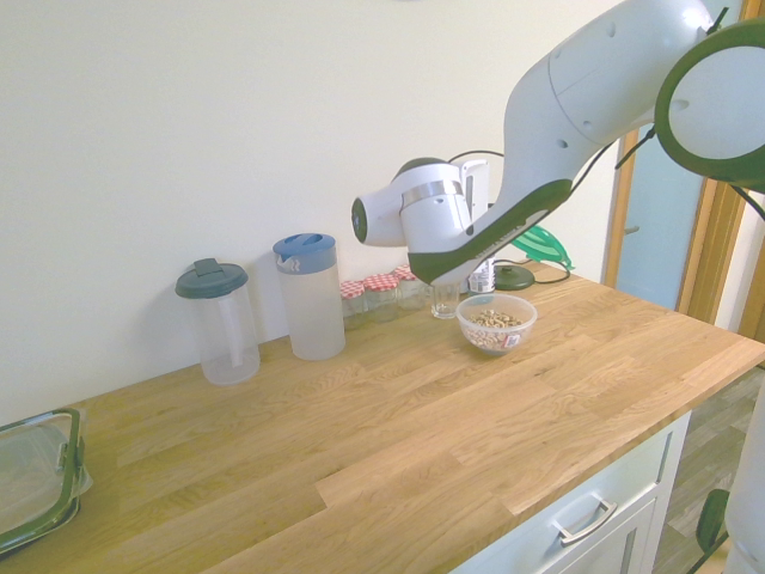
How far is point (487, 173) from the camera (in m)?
0.82
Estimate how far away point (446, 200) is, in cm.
63.7
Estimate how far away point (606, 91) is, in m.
0.41
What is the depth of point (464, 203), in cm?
65.4
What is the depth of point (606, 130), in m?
0.44
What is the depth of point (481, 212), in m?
0.82
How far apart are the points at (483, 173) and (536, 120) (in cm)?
35.1
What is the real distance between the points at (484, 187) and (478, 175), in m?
0.03
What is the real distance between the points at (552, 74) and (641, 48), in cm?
8.2
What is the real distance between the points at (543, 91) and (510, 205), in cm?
12.1
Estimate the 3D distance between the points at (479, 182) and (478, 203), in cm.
3.6
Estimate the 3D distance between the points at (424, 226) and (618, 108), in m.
0.28
